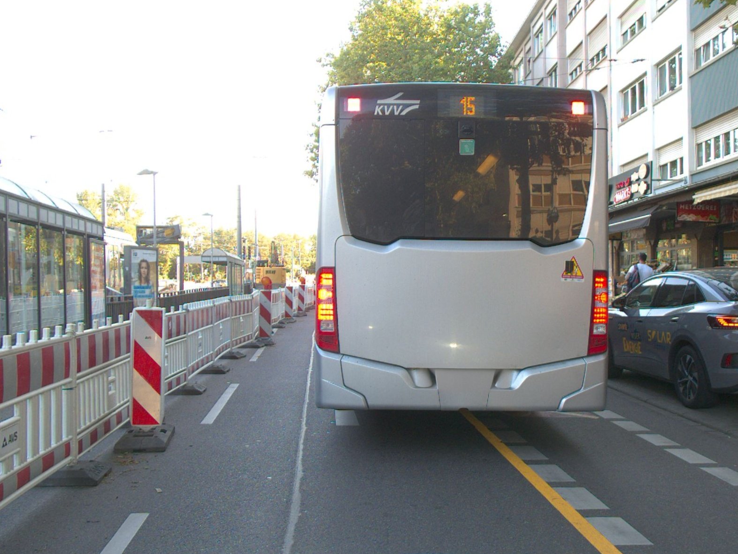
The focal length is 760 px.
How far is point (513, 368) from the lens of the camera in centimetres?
630

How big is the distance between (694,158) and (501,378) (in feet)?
62.5

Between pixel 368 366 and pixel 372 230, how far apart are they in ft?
3.54

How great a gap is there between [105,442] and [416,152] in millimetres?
3542

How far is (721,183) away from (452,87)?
13.0 m

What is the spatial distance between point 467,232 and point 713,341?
12.9 feet

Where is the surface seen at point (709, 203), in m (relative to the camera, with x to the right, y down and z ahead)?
(9.24, -1.91, 20.26)

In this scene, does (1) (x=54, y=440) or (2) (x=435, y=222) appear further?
(2) (x=435, y=222)

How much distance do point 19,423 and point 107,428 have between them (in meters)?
2.16

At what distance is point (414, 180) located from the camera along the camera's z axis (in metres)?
6.23

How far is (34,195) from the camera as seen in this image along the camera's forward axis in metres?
13.1

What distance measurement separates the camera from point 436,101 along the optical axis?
624cm

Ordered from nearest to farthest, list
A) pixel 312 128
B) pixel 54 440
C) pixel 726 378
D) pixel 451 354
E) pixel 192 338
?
pixel 54 440 < pixel 451 354 < pixel 726 378 < pixel 192 338 < pixel 312 128

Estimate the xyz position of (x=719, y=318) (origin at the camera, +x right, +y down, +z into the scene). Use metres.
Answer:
(3.97, 0.45, 8.42)

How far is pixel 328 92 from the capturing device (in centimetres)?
636

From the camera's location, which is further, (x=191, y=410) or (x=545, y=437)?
(x=191, y=410)

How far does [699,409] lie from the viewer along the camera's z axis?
28.8 feet

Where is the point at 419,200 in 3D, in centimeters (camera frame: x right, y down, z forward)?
(42, -61, 628)

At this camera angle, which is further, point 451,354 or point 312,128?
point 312,128

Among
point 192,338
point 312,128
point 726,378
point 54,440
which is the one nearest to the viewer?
point 54,440

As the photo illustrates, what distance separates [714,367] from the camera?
27.8ft

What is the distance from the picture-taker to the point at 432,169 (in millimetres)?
6259

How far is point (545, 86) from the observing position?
6.34m
